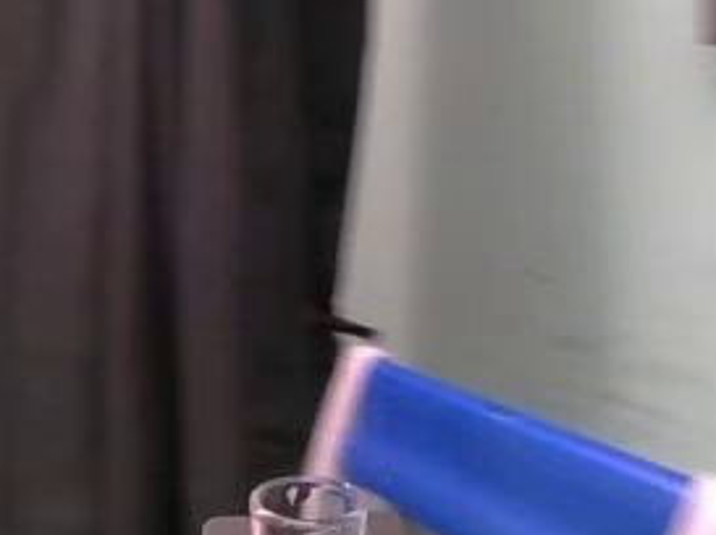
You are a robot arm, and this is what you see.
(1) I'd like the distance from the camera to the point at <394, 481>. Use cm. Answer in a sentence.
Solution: Seen from the camera, the point at <394, 481> lies at a depth of 56.7 centimeters.
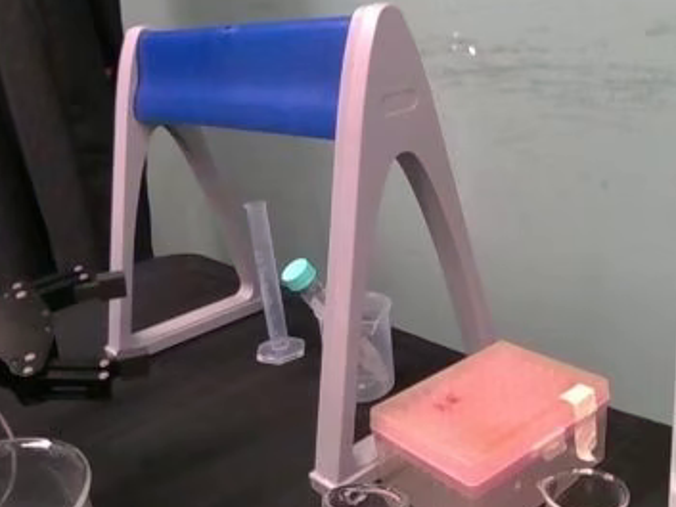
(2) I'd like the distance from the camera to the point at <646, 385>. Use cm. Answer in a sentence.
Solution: Seen from the camera, the point at <646, 385> lies at a depth of 79.3 centimeters.
